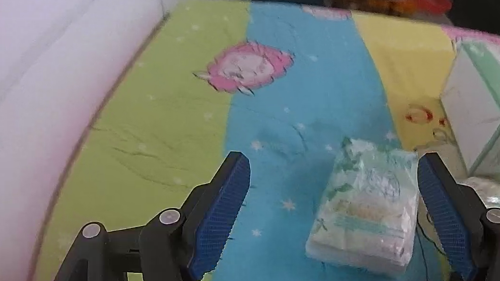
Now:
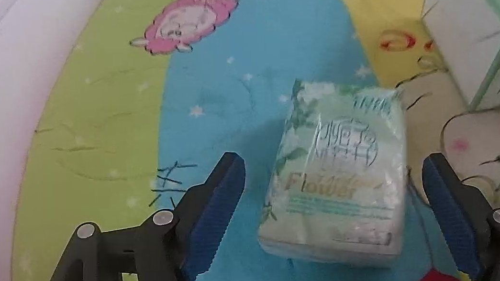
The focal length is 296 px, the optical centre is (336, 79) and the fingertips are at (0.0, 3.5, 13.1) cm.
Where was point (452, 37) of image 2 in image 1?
[461, 117]
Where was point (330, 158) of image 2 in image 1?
[367, 193]
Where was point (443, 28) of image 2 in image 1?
[455, 109]
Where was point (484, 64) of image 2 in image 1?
[483, 141]
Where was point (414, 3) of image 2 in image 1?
[436, 84]
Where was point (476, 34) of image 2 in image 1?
[479, 117]
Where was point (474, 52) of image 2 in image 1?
[476, 131]
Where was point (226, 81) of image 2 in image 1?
[282, 126]
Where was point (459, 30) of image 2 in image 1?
[467, 111]
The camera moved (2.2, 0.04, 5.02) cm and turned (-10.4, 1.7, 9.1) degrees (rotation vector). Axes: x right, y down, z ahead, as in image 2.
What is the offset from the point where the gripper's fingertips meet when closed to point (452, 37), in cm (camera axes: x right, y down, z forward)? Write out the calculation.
Match in image 1: (461, 117)
Lens distortion: small
Corrected for the turn = (461, 117) rotated by (10.4, -1.7, -9.1) degrees = (451, 44)
Disparity in y = 44 - 37 = 7 px, too small to triangulate
Estimated depth ~ 17.2 cm
Right of the camera ~ 7.2 cm
Down from the camera ~ -2.6 cm
Offset = (right, down, depth) - fingertips = (7.2, -2.6, 17.2) - (0.0, 3.5, 13.1) = (7.2, -6.1, 4.1) cm
Would closing now pinch that exact spot? no
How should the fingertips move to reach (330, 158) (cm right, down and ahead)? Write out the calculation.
Match in image 1: (367, 193)
Lens distortion: too large to triangulate
Estimated depth ~ 10.8 cm
Right of the camera = (x - centre x) * depth / focal length = (330 - 336) * 10.8 / 296 = -0.2 cm
Down from the camera = (y - centre y) * depth / focal length = (158 - 79) * 10.8 / 296 = 2.9 cm
Offset = (right, down, depth) - fingertips = (-0.2, 2.9, 10.8) - (0.0, 3.5, 13.1) = (-0.2, -0.6, -2.3) cm
Would closing now pinch that exact spot? maybe
